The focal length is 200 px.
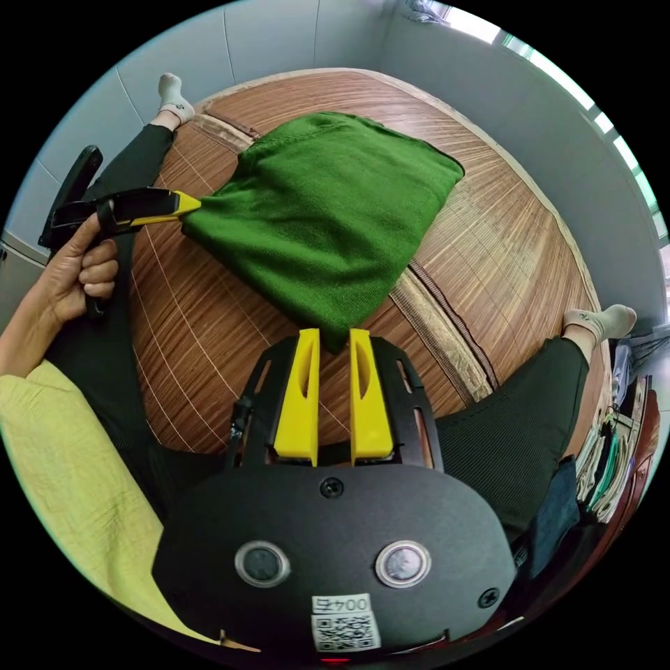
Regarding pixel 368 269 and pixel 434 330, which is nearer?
pixel 368 269

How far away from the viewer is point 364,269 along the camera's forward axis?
16.8cm

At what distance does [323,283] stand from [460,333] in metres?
0.177

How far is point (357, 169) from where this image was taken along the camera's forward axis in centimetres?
17.2

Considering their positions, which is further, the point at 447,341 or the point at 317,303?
the point at 447,341

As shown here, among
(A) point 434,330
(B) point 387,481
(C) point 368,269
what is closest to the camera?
(B) point 387,481

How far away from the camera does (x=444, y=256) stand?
220 millimetres

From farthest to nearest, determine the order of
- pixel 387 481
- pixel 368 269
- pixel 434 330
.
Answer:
pixel 434 330 → pixel 368 269 → pixel 387 481

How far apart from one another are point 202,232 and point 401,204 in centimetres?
21.8

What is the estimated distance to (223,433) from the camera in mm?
190

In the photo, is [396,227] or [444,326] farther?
[444,326]

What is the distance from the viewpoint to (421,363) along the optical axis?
20.3cm

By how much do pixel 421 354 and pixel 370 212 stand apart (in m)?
0.159

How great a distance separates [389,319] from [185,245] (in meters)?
0.278

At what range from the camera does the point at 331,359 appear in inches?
7.82

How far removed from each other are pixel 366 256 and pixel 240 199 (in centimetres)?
15.9

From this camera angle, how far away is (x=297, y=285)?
17.1 cm

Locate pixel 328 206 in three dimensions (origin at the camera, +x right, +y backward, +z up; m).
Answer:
(-0.004, -0.165, 0.130)

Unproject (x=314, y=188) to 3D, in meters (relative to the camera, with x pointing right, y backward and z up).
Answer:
(-0.018, -0.165, 0.154)

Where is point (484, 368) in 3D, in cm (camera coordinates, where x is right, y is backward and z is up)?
(20.1, -21.1, -3.9)

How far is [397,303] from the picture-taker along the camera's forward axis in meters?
0.206

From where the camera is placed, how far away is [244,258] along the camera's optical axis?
16.7cm

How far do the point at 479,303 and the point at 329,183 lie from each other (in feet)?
0.786
